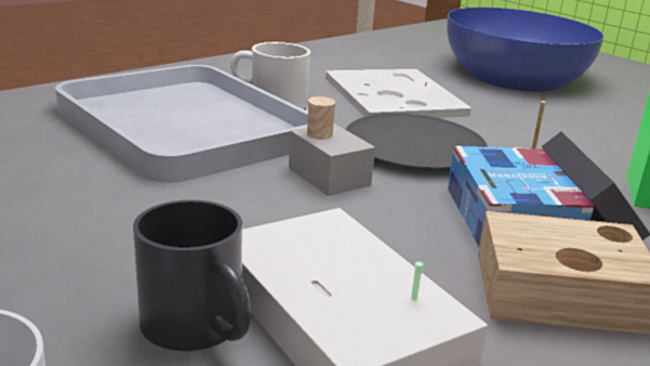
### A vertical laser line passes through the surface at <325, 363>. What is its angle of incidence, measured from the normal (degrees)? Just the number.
89

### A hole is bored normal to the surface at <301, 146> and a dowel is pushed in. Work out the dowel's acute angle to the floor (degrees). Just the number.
0

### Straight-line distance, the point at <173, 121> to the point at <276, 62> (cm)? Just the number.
16.2

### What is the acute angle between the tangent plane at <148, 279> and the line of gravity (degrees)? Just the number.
0

